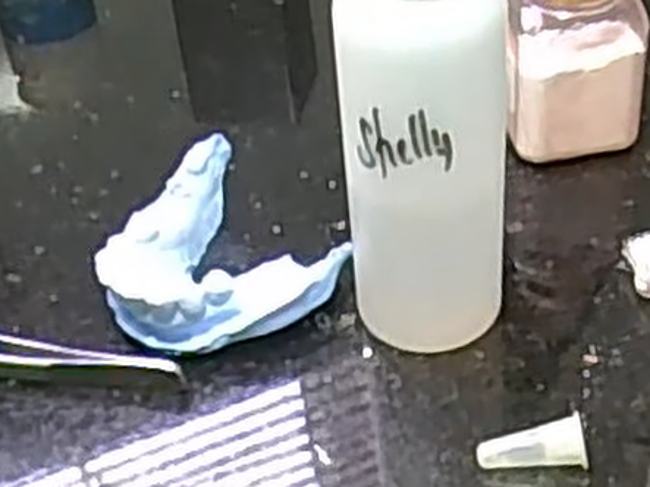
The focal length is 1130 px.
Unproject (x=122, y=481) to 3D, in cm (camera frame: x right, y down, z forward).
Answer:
(-5.0, 5.9, 28.1)

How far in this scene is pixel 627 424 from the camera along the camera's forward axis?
27.7 centimetres

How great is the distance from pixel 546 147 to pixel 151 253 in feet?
0.413

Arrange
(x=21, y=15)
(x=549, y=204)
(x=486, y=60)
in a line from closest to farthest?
(x=486, y=60) < (x=549, y=204) < (x=21, y=15)

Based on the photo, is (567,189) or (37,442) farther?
(567,189)

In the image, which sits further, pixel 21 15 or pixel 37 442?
pixel 21 15

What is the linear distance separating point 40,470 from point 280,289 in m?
0.077

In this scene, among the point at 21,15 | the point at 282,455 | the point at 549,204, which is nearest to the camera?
the point at 282,455

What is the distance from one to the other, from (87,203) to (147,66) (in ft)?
0.681

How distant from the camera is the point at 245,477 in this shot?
27.9 centimetres

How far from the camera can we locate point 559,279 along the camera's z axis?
0.318 meters

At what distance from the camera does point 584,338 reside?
0.300 meters

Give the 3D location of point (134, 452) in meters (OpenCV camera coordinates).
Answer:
(-0.048, 0.053, 0.287)

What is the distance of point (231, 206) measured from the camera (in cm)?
35.8

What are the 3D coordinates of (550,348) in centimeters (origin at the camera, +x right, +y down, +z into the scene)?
(6.0, 2.8, 29.9)

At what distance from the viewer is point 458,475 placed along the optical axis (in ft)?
0.891

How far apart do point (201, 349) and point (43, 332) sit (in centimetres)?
4.9

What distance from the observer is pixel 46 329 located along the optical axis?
0.324 metres

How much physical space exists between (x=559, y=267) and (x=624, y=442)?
0.210ft

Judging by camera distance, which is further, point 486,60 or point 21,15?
point 21,15

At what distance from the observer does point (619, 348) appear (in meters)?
0.295

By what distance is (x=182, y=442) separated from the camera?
0.288 meters

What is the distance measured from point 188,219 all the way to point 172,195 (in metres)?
0.011
